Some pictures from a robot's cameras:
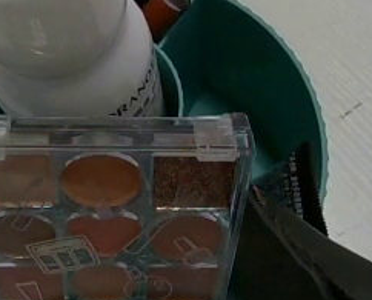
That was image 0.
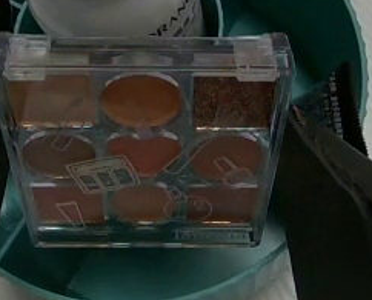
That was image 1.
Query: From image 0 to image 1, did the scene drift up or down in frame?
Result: up
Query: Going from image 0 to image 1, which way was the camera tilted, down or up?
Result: down
